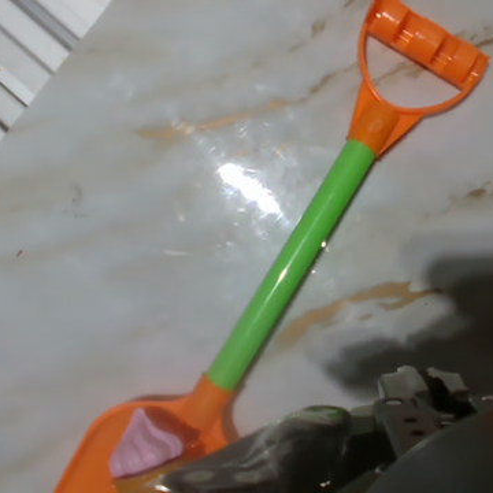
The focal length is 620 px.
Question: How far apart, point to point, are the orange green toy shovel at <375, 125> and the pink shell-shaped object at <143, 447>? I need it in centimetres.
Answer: 24.1 cm

